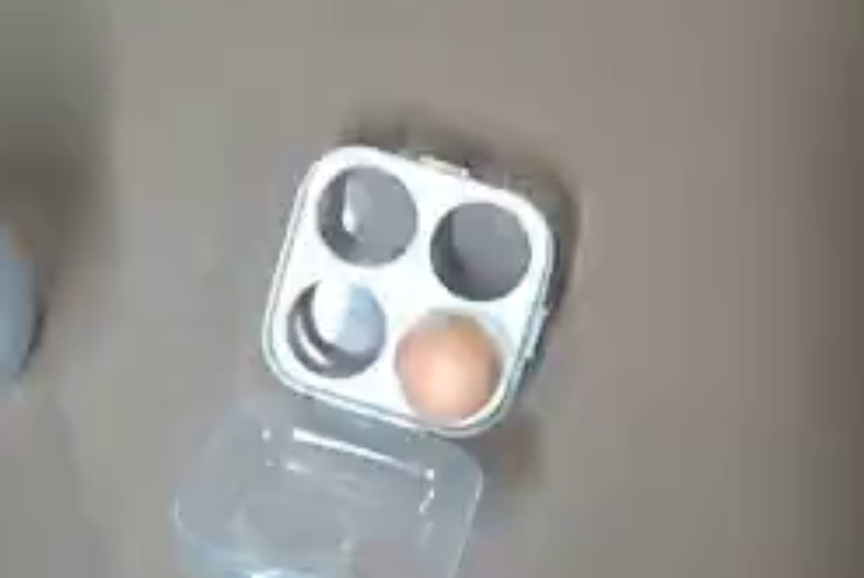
will need to grip the egg carton at 400,239, how wide is it
Answer in a sentence. Answer: Side to side, the width of the egg carton at 400,239 is about 10.8cm.
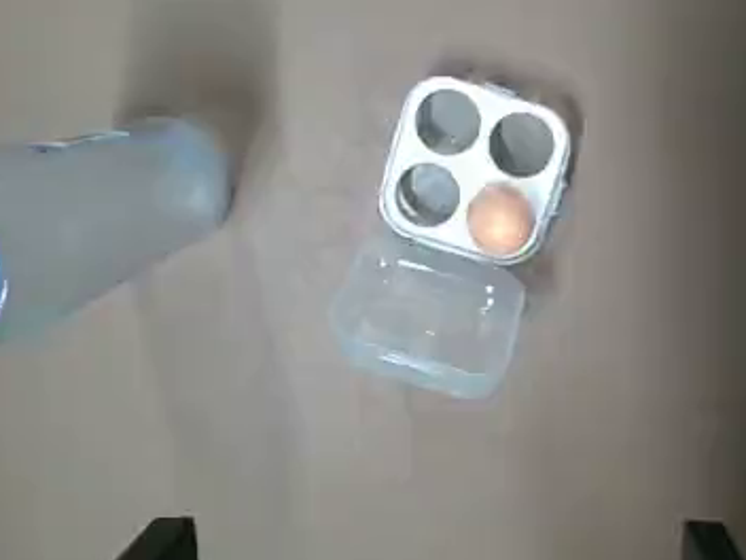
will need to grip the brown egg at 496,213, how wide is it
Answer in a sentence. Answer: Side to side, the width of the brown egg at 496,213 is about 4.1cm.
